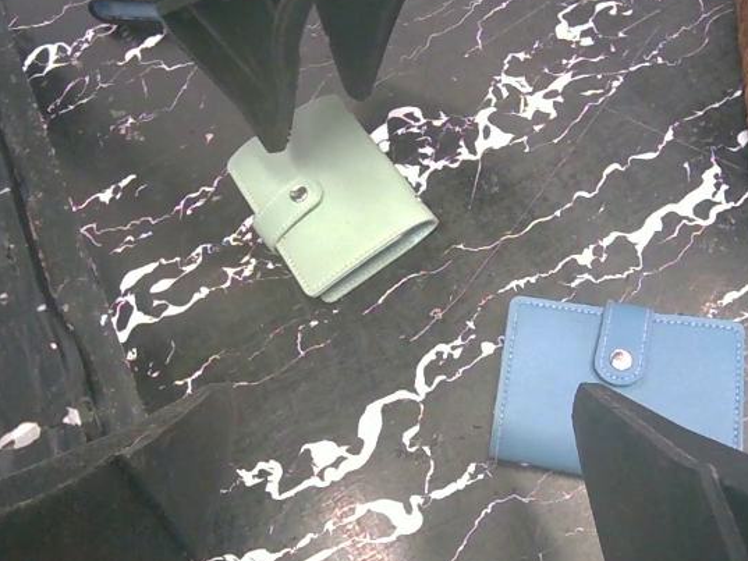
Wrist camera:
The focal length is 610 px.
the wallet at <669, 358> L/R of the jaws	Right.
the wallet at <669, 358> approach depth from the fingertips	7.4 cm.
